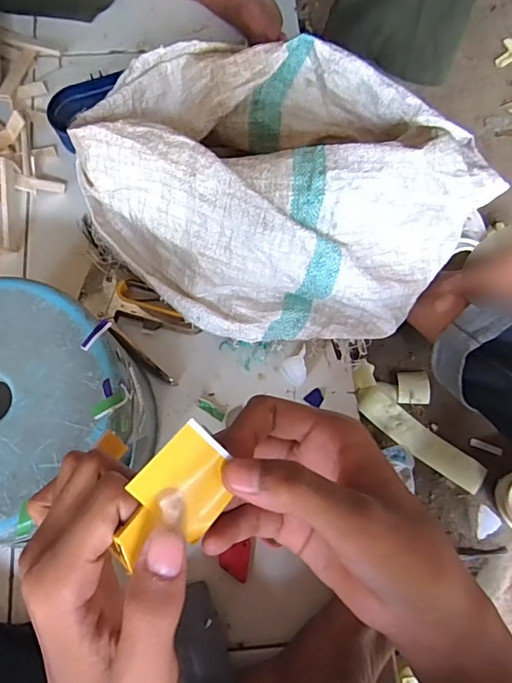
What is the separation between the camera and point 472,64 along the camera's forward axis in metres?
0.98

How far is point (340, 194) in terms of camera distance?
0.50m

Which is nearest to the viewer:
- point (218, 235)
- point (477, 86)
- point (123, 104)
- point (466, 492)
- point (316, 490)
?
point (316, 490)

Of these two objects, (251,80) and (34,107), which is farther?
(34,107)

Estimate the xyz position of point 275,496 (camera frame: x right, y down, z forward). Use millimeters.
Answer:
(8, 65, 203)

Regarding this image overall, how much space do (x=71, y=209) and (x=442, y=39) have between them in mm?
515

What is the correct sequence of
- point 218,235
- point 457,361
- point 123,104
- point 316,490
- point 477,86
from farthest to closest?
point 477,86 → point 457,361 → point 123,104 → point 218,235 → point 316,490

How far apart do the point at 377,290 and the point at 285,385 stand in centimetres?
15.3

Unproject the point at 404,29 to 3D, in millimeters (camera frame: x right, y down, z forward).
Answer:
(187, -393, 654)

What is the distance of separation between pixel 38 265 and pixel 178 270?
0.666 ft

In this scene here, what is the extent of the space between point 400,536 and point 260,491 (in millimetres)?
63

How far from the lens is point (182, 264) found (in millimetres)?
531

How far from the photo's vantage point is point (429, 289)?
0.65 metres

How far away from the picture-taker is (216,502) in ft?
0.70

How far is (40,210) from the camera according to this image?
645 millimetres

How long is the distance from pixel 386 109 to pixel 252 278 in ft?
0.96

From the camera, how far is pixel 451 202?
54.6 centimetres

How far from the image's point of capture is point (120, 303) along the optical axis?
23.27 inches

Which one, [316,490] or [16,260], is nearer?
[316,490]

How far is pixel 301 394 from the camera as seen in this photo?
1.932 ft

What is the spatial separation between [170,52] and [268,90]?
0.415 ft

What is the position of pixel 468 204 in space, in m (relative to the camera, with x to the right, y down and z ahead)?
(0.232, -0.149, 0.560)
